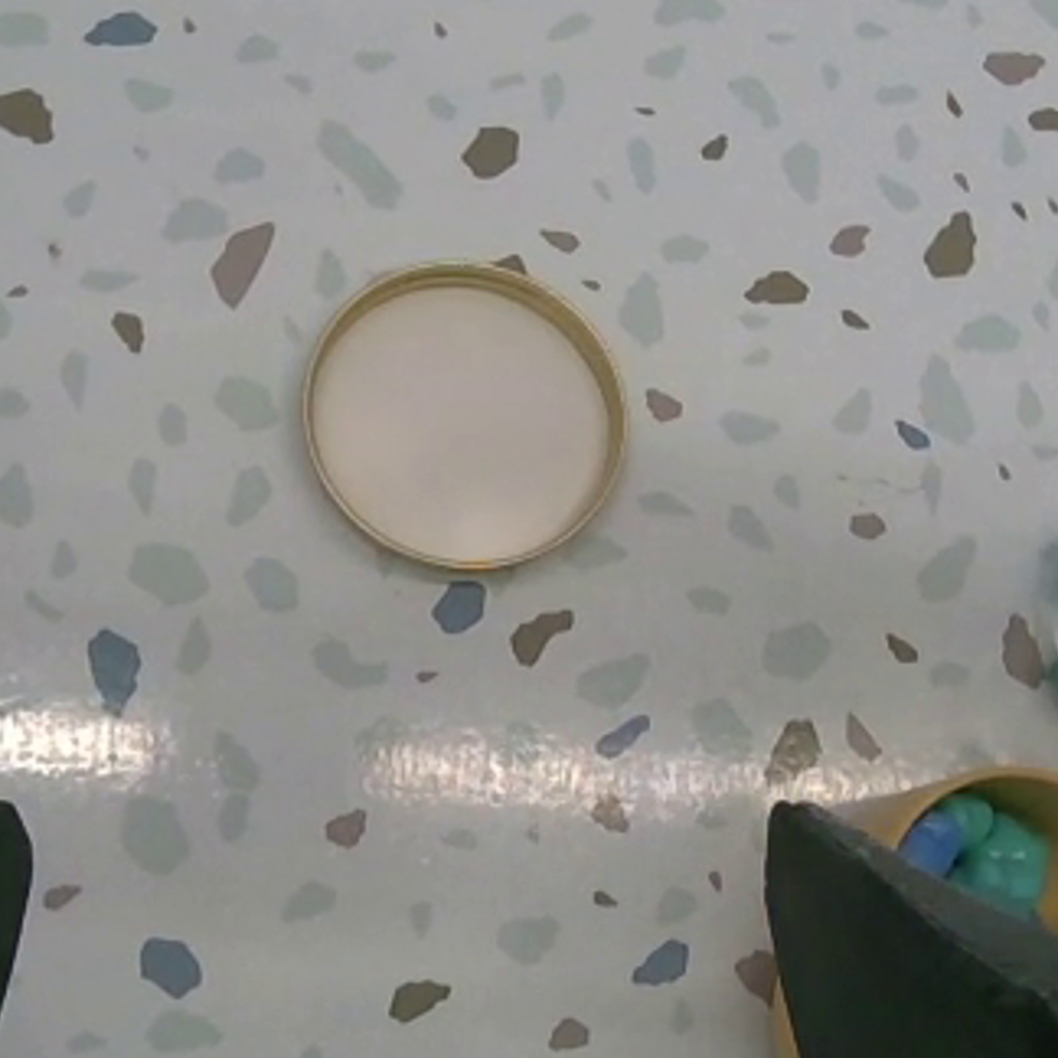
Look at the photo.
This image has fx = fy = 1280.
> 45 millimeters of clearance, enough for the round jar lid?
No
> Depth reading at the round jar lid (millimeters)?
Around 342 millimeters.
